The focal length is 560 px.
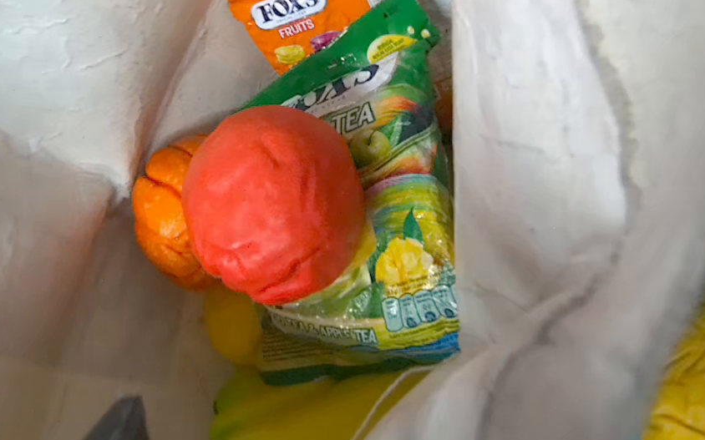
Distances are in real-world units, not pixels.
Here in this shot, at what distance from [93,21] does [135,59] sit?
2.8cm

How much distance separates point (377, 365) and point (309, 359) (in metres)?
0.034

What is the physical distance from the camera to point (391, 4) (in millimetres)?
248

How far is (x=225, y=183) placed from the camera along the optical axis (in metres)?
0.210

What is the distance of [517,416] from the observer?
2.93 inches

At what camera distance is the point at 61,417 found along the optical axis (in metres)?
0.267

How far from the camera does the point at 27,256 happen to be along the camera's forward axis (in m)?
0.243

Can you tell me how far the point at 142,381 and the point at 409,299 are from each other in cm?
15.0

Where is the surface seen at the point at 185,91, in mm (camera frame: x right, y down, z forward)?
(-88, -64, 283)

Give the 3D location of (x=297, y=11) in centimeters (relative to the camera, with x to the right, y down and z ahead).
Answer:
(-2.7, -9.7, 26.2)

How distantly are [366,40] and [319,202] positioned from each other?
0.281 ft

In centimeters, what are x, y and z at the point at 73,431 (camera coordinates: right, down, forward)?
(-12.7, 8.7, 27.1)

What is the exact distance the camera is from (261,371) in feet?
0.979

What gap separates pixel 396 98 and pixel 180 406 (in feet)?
0.623

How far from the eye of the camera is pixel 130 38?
24.0 cm

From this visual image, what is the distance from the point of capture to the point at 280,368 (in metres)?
0.290

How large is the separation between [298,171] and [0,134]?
0.135 m

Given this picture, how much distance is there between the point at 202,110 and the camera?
0.957ft
